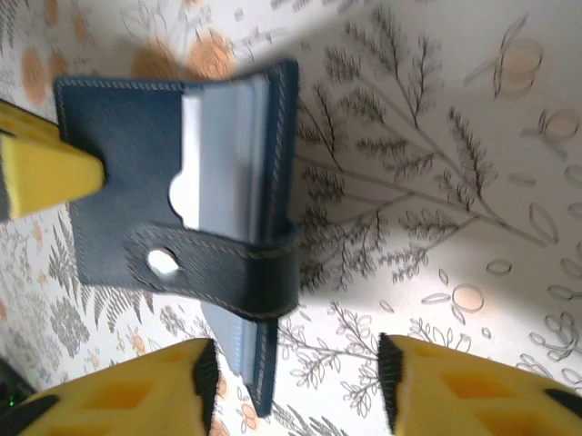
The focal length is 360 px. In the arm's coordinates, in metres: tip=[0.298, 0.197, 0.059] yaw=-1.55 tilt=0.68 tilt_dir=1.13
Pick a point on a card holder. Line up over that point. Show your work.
Card holder: at (122, 120)
Spot straight below the gripper: (371, 296)
Offset right in the picture ≈ -0.109 m
Offset up in the picture ≈ 0.070 m
Picture right, in the arm's axes = (cos(yaw), sin(yaw)) = (cos(-1.55), sin(-1.55)) = (0.021, -1.000)
Picture up, in the arm's axes = (-sin(yaw), cos(yaw)) = (1.000, 0.021)
Move = offset right · picture right + offset up · picture up = -0.109 · (0.021, -1.000) + 0.070 · (1.000, 0.021) = (0.068, 0.110) m
New position = tip + move = (0.298, 0.197) + (0.068, 0.110) = (0.366, 0.307) m
Distance to move = √(0.068² + 0.110²) = 0.129 m
Lined up to begin with (within 0.02 m)? 0.129 ≥ 0.02, so no
